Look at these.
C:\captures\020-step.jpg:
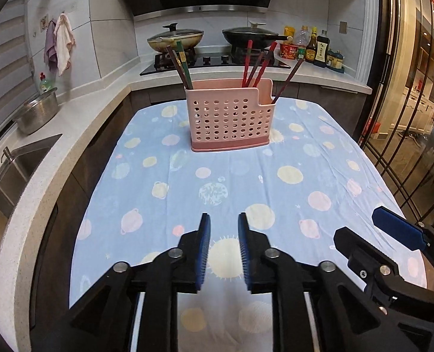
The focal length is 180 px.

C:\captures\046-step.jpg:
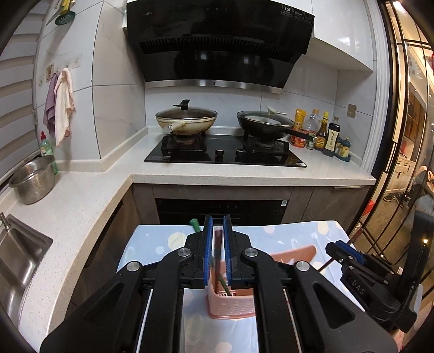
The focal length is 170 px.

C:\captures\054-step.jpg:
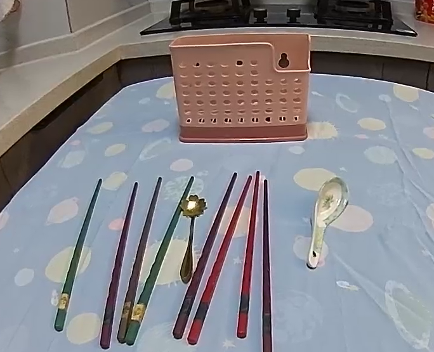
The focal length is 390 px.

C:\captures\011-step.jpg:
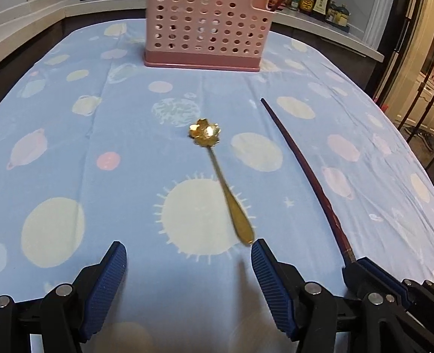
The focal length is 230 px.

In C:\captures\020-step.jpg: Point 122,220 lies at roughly 11.3 inches from the camera.
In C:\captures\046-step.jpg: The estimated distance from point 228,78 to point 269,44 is 14.1 inches.
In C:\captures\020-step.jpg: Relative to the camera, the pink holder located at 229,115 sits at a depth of 13.8 inches.
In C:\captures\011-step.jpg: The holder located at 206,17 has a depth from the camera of 10.2 inches.
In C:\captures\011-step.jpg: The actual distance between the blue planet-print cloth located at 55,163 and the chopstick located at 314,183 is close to 9.1 inches.
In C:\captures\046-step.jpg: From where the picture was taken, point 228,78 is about 35.3 inches away.
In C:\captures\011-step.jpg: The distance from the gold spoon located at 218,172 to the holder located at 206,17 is 8.7 inches.
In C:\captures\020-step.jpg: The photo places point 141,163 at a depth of 15.2 inches.
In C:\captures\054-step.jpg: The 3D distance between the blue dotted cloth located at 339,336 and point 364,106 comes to 18.9 inches.
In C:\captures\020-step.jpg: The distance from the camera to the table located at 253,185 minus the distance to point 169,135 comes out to -4.6 inches.
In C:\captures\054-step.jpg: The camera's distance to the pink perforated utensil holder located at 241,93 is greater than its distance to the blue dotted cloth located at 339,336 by 10.0 inches.
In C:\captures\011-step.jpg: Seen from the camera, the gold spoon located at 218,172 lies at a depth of 7.4 inches.
